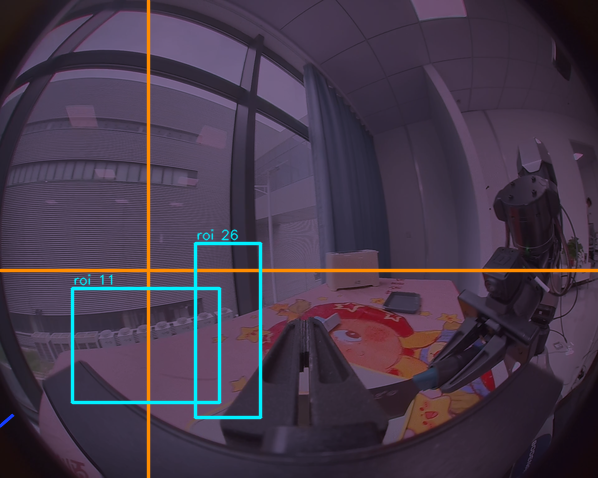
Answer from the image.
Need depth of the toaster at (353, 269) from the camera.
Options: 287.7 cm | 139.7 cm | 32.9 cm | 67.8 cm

67.8 cm

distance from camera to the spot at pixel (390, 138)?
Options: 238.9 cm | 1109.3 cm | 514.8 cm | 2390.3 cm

238.9 cm

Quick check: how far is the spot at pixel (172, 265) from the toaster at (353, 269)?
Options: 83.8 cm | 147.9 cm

83.8 cm

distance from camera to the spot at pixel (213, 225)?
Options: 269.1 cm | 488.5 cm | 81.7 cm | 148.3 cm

81.7 cm

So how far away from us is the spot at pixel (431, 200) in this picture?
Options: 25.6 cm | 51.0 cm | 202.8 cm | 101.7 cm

202.8 cm

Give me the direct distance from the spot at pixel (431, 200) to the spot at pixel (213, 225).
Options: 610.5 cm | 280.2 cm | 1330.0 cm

280.2 cm

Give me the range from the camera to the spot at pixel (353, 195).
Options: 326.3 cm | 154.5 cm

154.5 cm

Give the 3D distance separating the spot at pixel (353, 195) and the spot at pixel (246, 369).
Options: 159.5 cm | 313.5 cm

159.5 cm

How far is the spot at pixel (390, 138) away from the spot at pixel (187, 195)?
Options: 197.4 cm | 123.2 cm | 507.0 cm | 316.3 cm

316.3 cm

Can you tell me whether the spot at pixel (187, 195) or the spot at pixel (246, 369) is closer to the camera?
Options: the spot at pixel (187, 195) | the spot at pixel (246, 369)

the spot at pixel (246, 369)

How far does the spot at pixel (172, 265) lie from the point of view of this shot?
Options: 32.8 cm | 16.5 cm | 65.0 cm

65.0 cm

